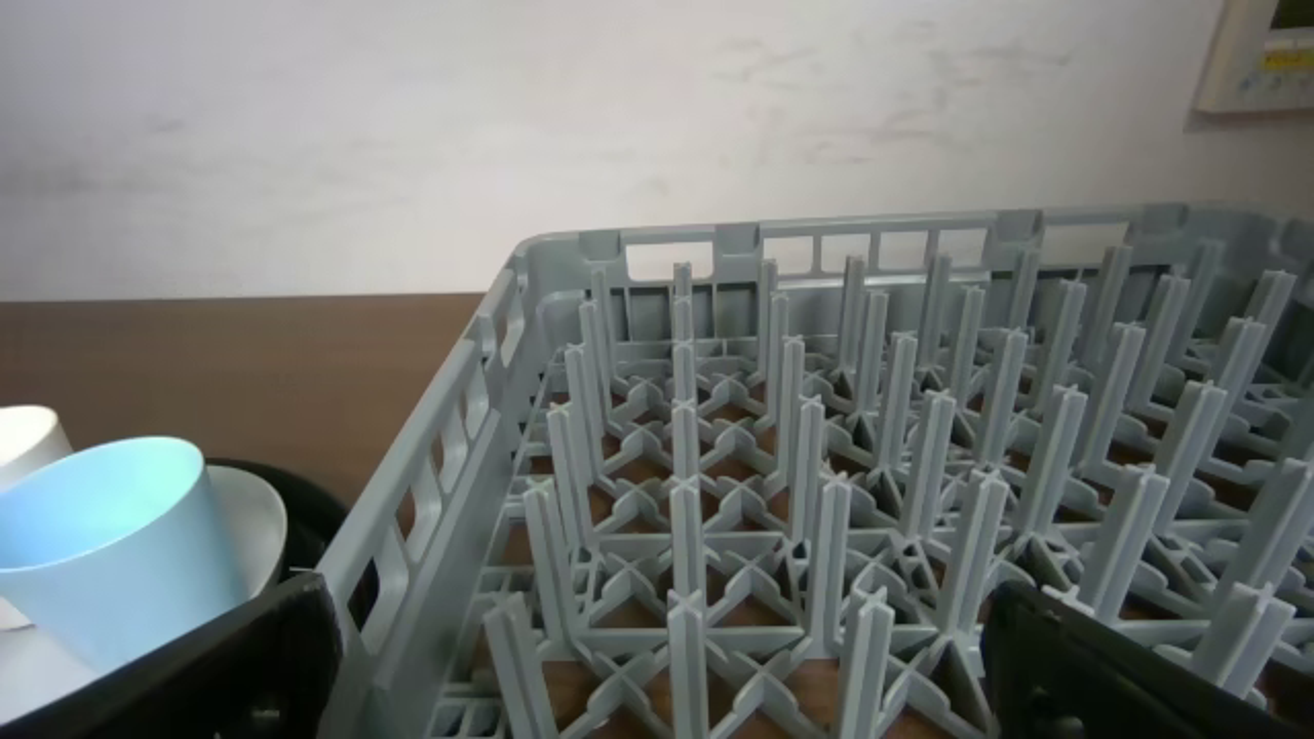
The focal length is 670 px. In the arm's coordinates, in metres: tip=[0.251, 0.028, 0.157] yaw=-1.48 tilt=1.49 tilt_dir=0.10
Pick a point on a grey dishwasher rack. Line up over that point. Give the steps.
Grey dishwasher rack: at (616, 255)
Going straight down, the gripper lands: below the picture
Error right in the picture: about -0.033 m
Error up in the picture: about 0.385 m
Picture right, in the arm's axes = (cos(yaw), sin(yaw)) = (cos(-1.48), sin(-1.48)) = (0.091, -0.996)
Picture up, in the arm's axes = (-sin(yaw), cos(yaw)) = (0.996, 0.091)
Move = error right * picture right + error up * picture up = -0.033 * (0.091, -0.996) + 0.385 * (0.996, 0.091) = (0.380, 0.068) m
Target = tip + move = (0.251, 0.028) + (0.380, 0.068) = (0.631, 0.096) m
Distance to move = sqrt(0.380^2 + 0.068^2) = 0.386 m
Lined up to begin with (within 0.02 m)? 0.386 >= 0.02, so no
